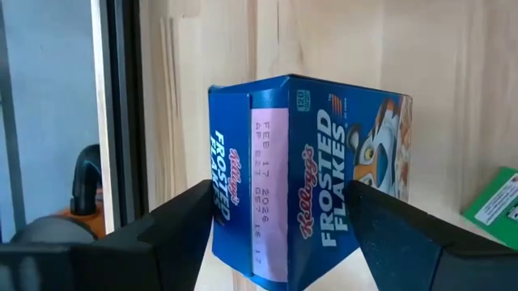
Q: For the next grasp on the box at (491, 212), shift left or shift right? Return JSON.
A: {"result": "right"}
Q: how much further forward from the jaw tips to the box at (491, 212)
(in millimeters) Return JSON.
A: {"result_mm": 37}
